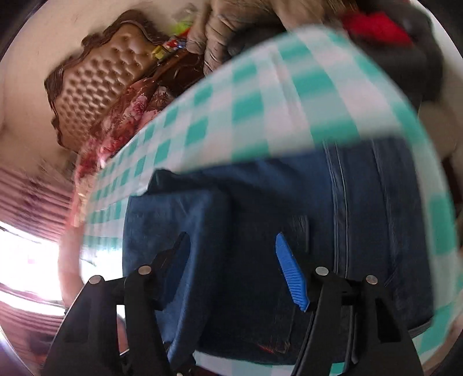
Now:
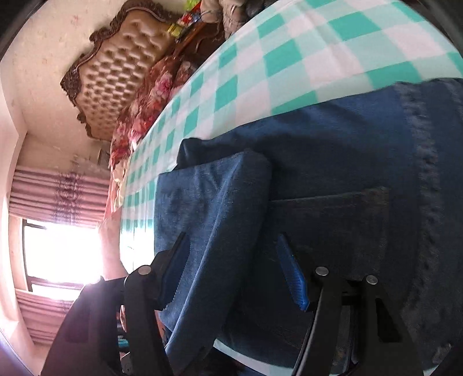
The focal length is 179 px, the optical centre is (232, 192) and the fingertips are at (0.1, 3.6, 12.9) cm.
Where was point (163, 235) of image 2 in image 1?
[134, 250]
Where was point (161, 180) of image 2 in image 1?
[133, 201]
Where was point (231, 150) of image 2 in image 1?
[195, 185]
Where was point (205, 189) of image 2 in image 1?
[175, 214]
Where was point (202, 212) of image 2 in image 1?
[172, 234]
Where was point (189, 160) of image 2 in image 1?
[160, 188]
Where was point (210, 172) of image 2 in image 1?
[180, 201]
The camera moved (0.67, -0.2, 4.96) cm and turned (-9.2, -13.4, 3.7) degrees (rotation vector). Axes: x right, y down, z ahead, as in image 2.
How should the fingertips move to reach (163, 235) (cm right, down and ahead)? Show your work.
In image 1: (134, 250)
Lens distortion: too large to triangulate
Depth ~ 24.1 cm
Right of the camera ~ -10.1 cm
Down from the camera ~ 6.2 cm
Offset = (right, down, depth) - fingertips = (-10.1, 6.2, 24.1) - (0.1, 3.6, 12.9) = (-10.2, 2.6, 11.2) cm
If I closed now, would that point be between the fingertips? no
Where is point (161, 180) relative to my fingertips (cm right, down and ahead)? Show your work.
In image 1: (133, 201)
Lens distortion: too large to triangulate
Depth ~ 27.2 cm
Right of the camera ~ -11.5 cm
Down from the camera ~ -1.9 cm
Offset = (right, down, depth) - fingertips = (-11.5, -1.9, 27.2) - (0.1, 3.6, 12.9) = (-11.6, -5.5, 14.3) cm
If I closed now, would that point be between the fingertips? no
